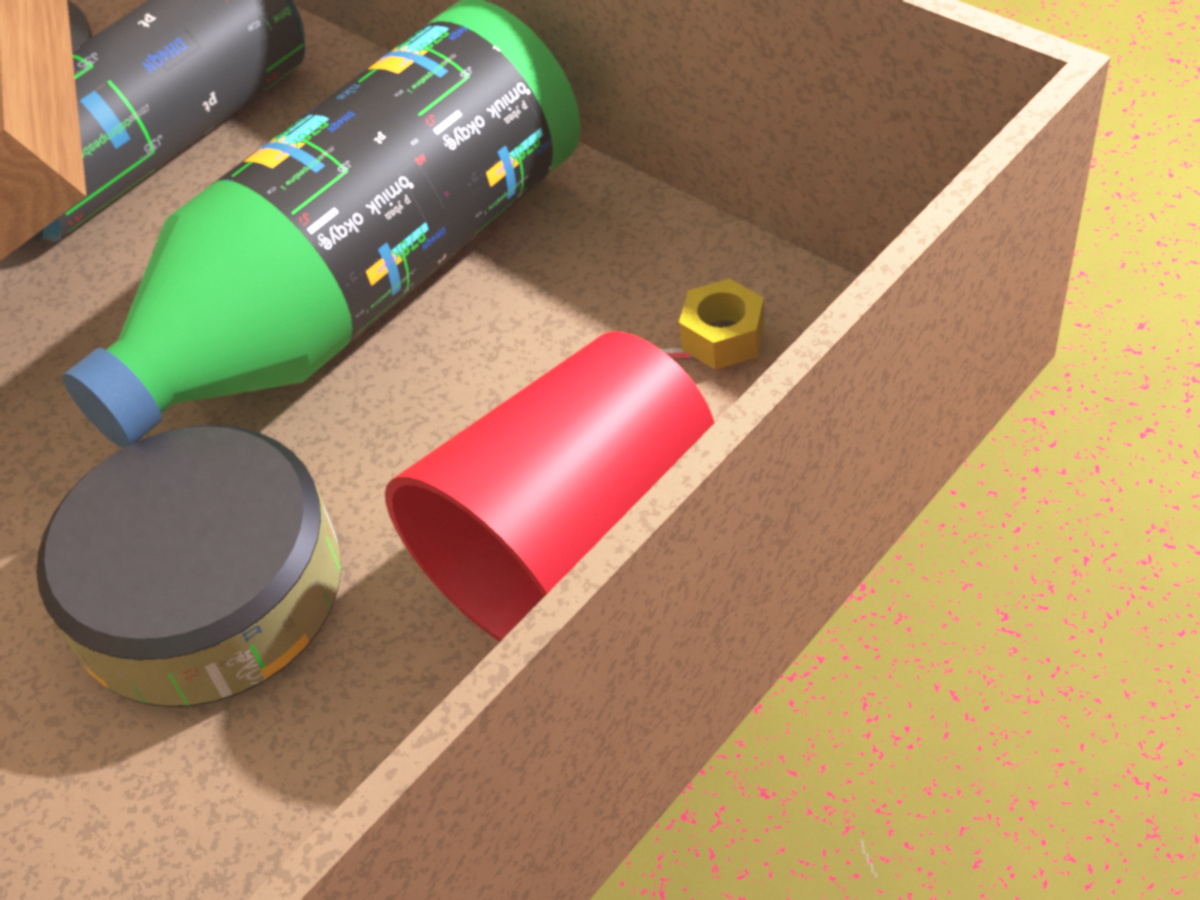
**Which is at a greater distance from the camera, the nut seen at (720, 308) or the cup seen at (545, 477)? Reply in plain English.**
The nut is the more distant one.

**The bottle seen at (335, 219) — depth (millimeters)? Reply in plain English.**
It's about 493 mm away.

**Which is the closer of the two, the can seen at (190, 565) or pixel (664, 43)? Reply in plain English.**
The can seen at (190, 565) is closer.

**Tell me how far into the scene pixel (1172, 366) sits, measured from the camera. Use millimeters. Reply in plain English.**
It's about 506 mm away.

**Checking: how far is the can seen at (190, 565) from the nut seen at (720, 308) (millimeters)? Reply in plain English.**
Looks like 195 mm.

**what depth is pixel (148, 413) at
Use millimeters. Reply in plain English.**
Looks like 481 mm.

